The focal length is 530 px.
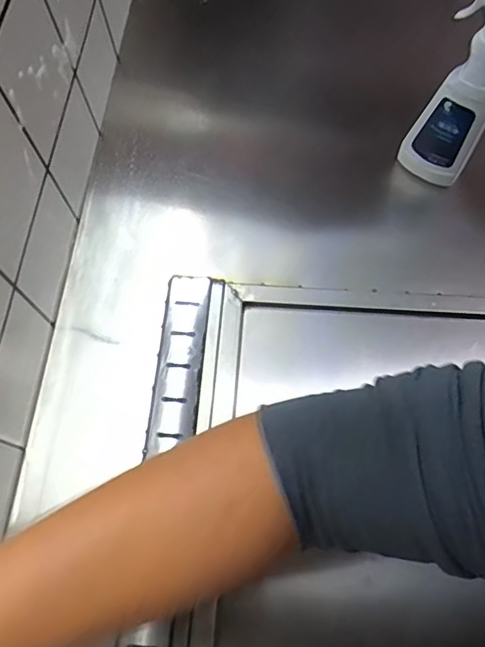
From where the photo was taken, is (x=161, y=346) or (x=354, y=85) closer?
(x=161, y=346)

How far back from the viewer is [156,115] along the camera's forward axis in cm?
139.2

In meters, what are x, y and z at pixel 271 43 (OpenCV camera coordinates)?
(0.059, -0.583, 1.084)

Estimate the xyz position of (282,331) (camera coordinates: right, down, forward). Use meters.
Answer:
(0.054, 0.011, 0.726)

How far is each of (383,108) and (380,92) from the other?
0.052m

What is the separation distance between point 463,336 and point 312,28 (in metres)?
0.666

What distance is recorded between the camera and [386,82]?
0.991 m

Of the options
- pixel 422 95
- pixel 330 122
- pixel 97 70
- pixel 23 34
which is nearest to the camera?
pixel 23 34

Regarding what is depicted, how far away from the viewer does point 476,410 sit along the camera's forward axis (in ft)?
0.901

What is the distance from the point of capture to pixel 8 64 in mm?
546

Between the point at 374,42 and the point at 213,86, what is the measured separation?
441mm

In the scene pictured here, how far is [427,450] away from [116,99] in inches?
52.02

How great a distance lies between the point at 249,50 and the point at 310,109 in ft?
0.630

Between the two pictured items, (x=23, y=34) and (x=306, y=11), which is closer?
(x=23, y=34)

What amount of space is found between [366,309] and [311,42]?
0.628m

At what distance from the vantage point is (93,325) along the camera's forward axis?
688 millimetres

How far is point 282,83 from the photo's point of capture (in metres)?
1.173

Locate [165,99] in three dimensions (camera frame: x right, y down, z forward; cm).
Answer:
(-19.8, -57.2, 134.2)

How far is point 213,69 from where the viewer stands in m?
1.206

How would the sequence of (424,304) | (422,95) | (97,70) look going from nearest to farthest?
1. (424,304)
2. (97,70)
3. (422,95)

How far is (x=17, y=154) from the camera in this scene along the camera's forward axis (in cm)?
58.2

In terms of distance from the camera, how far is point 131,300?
704 mm

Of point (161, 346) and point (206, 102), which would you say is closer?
point (161, 346)
